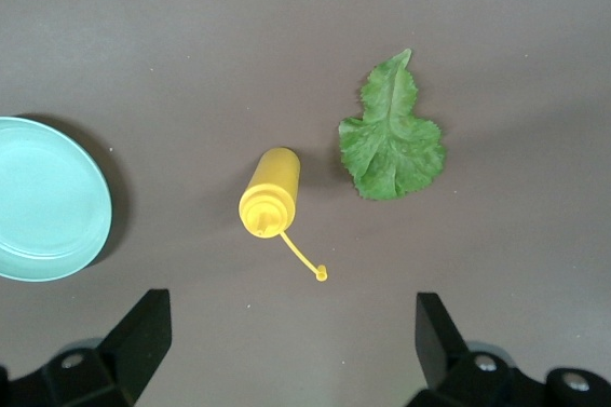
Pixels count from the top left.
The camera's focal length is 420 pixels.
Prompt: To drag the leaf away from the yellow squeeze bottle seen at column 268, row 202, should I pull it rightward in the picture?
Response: yes

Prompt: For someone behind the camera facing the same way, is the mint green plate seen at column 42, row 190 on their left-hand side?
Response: yes

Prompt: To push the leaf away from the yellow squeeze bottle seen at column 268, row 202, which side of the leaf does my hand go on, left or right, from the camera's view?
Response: left

